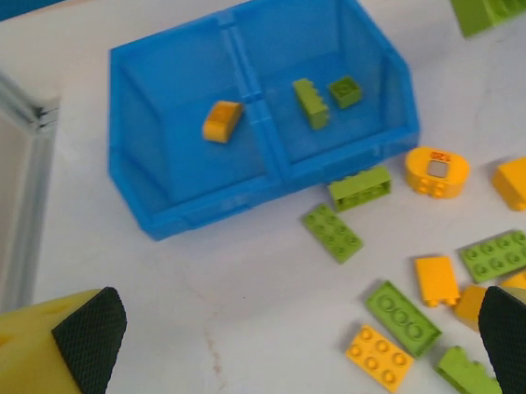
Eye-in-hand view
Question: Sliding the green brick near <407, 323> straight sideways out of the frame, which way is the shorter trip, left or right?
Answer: right

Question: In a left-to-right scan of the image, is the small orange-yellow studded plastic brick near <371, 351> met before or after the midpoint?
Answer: after

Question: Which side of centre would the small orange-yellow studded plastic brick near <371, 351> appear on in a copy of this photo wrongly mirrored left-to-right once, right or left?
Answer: left

